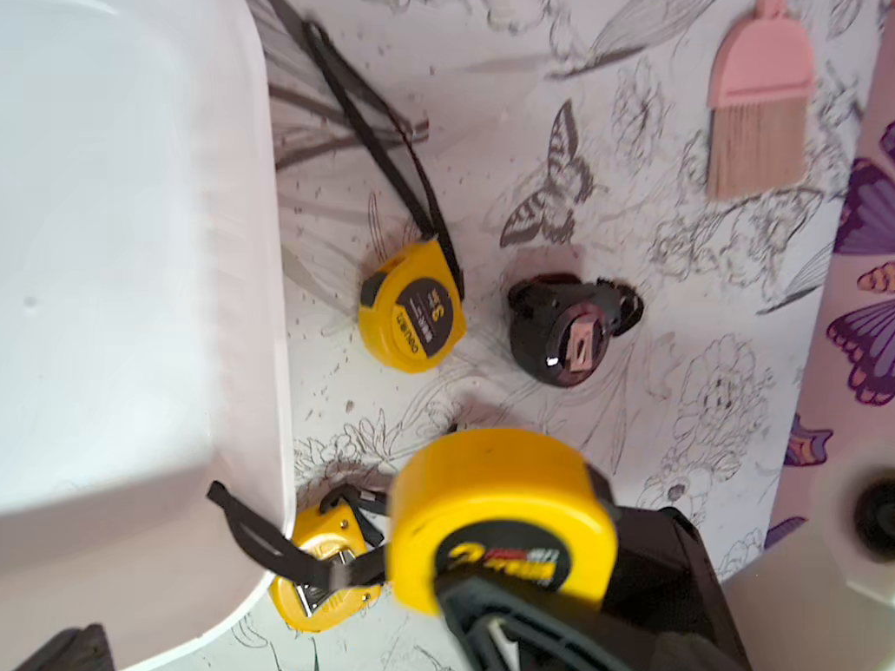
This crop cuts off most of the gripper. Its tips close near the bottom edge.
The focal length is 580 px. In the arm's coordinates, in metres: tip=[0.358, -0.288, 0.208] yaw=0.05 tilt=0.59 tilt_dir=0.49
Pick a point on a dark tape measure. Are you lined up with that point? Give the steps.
Dark tape measure: at (571, 314)
Where the gripper would land: (166, 368)
Gap right in the image: about 0.211 m
Gap up in the image: about 0.007 m
Image right, in the arm's axes = (cos(yaw), sin(yaw)) = (cos(0.05), sin(0.05)) = (0.999, 0.050)
Image up, in the arm's axes = (-sin(yaw), cos(yaw)) = (-0.050, 0.999)
Move = gap right * image right + gap up * image up = 0.211 * (0.999, 0.050) + 0.007 * (-0.050, 0.999) = (0.210, 0.018) m
New position = tip + move = (0.358, -0.288) + (0.210, 0.018) = (0.568, -0.270) m
Distance to move = sqrt(0.210^2 + 0.018^2) = 0.211 m
Lined up (within 0.02 m)? 0.211 >= 0.02, so no
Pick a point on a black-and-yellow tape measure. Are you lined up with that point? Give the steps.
Black-and-yellow tape measure: at (502, 503)
Where the gripper would land: (166, 368)
Gap right in the image: about 0.043 m
Gap up in the image: about 0.005 m (measured parallel to the ground, though from here the point appears below the landing spot)
Image right, in the arm's axes = (cos(yaw), sin(yaw)) = (cos(0.05), sin(0.05)) = (0.999, 0.050)
Image up, in the arm's axes = (-sin(yaw), cos(yaw)) = (-0.050, 0.999)
Move = gap right * image right + gap up * image up = 0.043 * (0.999, 0.050) + 0.005 * (-0.050, 0.999) = (0.043, 0.007) m
New position = tip + move = (0.358, -0.288) + (0.043, 0.007) = (0.401, -0.281) m
Distance to move = sqrt(0.043^2 + 0.007^2) = 0.044 m
Lined up (within 0.02 m)? 0.044 >= 0.02, so no
